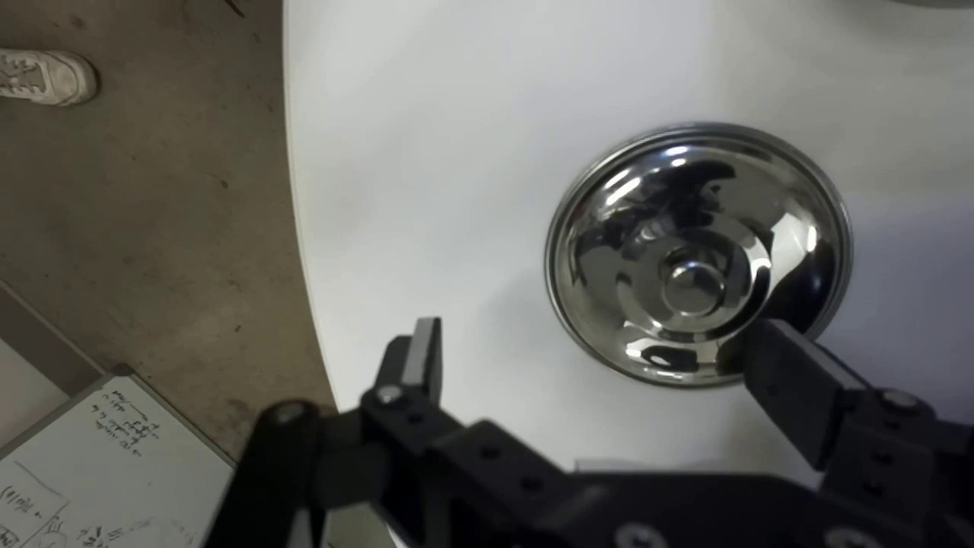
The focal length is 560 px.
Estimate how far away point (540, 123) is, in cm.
18.7
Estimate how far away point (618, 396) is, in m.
0.22
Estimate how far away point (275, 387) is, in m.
1.35
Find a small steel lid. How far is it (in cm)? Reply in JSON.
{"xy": [701, 240], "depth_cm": 18.4}
